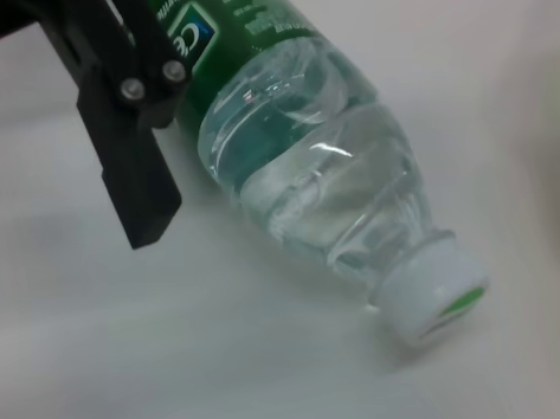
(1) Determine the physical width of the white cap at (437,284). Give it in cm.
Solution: About 3.0 cm.
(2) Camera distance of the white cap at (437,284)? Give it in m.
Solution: About 0.203 m.
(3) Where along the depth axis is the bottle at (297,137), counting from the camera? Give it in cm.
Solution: About 21.5 cm.
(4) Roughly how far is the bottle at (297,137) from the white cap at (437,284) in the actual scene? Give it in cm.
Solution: About 6.0 cm.
